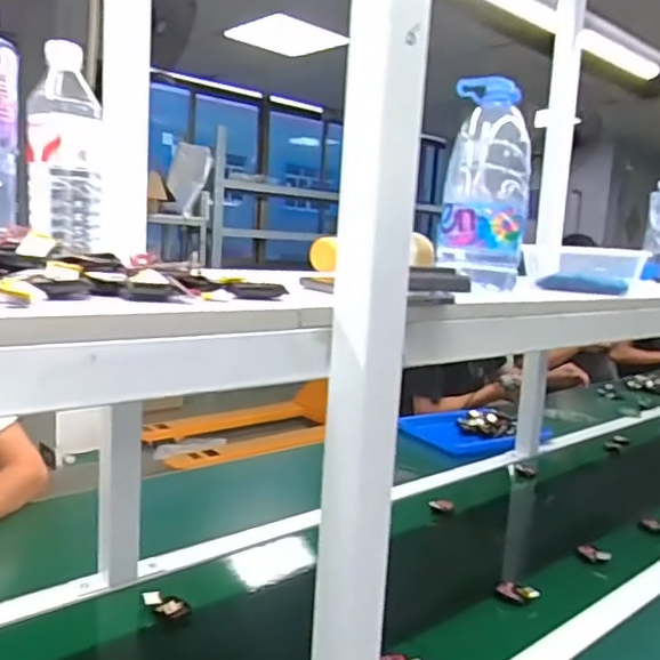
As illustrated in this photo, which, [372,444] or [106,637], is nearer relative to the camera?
[372,444]

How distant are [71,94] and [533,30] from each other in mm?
1051

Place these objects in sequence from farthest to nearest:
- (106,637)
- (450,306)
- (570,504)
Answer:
(570,504) → (106,637) → (450,306)

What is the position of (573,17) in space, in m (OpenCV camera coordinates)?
(0.475, -0.609, 1.264)

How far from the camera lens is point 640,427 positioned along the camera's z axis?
4.988 feet

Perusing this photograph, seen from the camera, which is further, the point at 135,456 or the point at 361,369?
the point at 135,456

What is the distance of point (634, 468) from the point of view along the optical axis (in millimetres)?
1405

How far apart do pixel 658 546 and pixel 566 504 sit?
22.73 inches

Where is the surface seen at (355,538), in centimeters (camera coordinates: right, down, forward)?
(2.0, 16.0, 49.8)

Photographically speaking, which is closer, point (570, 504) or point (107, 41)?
point (107, 41)

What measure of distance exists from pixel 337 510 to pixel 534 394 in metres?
0.94

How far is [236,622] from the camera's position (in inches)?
43.93

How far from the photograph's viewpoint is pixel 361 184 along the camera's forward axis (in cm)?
45.9

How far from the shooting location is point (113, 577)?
824 mm

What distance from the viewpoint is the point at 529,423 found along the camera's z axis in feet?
4.48

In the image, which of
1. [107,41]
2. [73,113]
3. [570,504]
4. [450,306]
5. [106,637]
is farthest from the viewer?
[570,504]

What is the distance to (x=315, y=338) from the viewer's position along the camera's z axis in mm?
489

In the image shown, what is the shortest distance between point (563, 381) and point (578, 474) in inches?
14.17

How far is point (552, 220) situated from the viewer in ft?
4.31

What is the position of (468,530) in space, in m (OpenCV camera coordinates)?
(0.364, 0.525, 1.698)

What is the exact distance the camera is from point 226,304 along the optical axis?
465 millimetres

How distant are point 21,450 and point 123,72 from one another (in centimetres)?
64.6

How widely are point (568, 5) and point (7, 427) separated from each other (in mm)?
1298
